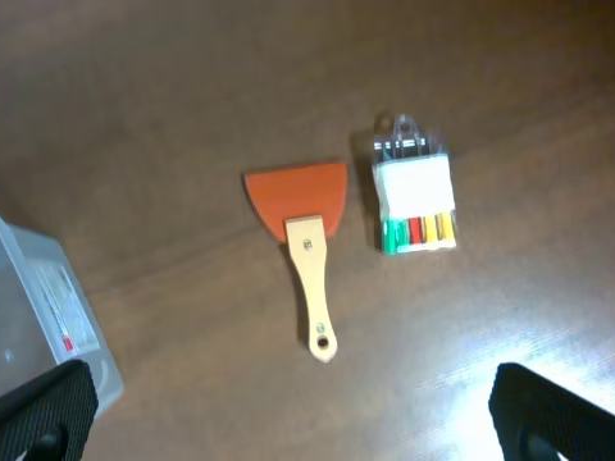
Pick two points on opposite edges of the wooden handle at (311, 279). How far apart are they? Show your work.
Actual span ≈ 13.0 cm
Edges: (303, 217), (323, 361)
Span in the image = √((323 − 303)² + (361 − 217)²) = 145 px
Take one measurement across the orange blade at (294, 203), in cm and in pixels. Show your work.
Actual span ≈ 8.5 cm
Edges: (255, 208), (344, 197)
Span in the image = √((344 − 255)² + (208 − 197)²) = 90 px
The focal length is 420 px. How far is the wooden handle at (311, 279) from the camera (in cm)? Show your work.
Distance from the camera = focal length × actual span ÷ span in the image = 420 × 13.0 ÷ 145 = 37.7 cm
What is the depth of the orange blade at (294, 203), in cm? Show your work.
Distance from the camera = focal length × actual span ÷ span in the image = 420 × 8.5 ÷ 90 = 39.7 cm
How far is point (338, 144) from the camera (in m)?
0.41
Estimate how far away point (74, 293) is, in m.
0.37
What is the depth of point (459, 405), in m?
0.38
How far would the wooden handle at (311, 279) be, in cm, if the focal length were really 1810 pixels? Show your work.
Distance from the camera = focal length × actual span ÷ span in the image = 1810 × 13.0 ÷ 145 = 162.3 cm
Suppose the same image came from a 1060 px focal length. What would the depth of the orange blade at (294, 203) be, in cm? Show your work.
Distance from the camera = focal length × actual span ÷ span in the image = 1060 × 8.5 ÷ 90 = 100.1 cm
